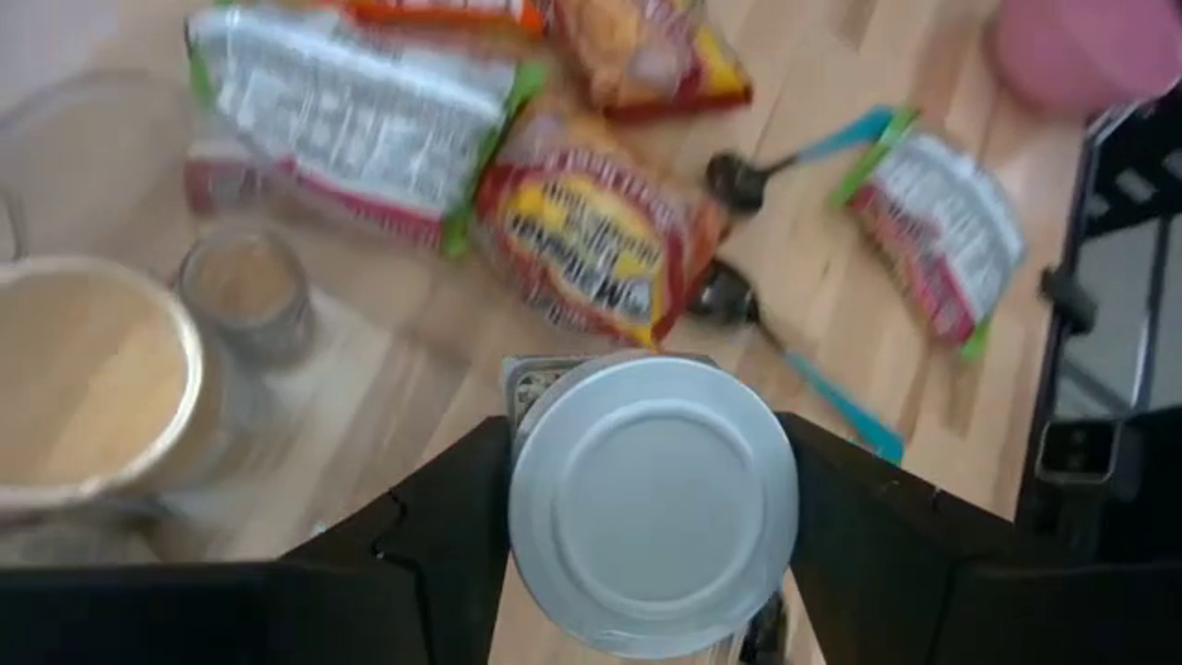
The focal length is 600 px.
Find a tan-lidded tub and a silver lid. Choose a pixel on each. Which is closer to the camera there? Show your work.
Tan-lidded tub: at (84, 388), depth ≈ 14.3 cm
Silver lid: at (651, 503), depth ≈ 8.9 cm
Compare the depths: 8.9 < 14.3
Closer to the camera: silver lid
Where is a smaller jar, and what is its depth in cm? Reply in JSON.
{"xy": [244, 283], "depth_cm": 21.1}
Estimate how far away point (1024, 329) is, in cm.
44.1
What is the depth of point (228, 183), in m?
0.244
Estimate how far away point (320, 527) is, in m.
0.253
